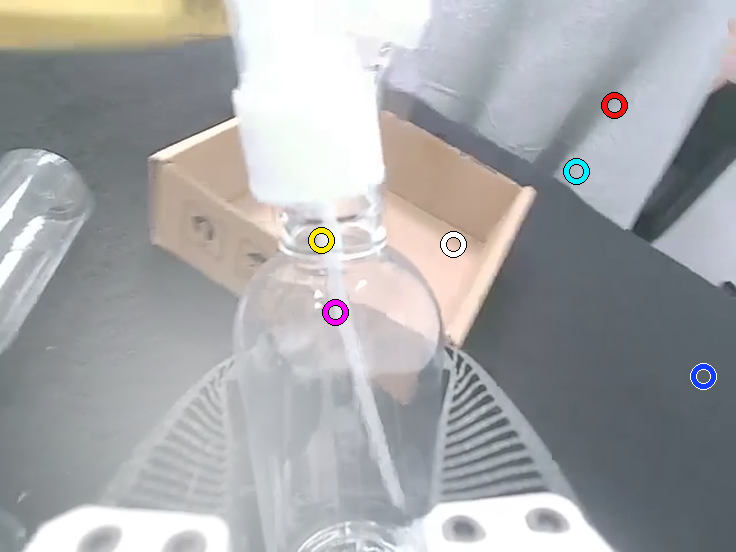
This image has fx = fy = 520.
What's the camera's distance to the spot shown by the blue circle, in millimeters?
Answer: 319mm
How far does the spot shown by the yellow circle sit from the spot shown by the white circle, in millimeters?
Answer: 252mm
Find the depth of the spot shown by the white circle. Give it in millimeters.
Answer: 331mm
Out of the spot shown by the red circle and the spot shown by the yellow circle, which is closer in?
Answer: the spot shown by the yellow circle
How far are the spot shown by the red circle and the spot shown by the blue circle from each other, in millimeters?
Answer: 349mm
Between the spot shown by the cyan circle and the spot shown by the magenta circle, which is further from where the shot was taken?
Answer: the spot shown by the cyan circle
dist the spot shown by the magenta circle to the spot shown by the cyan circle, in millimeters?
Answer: 569mm
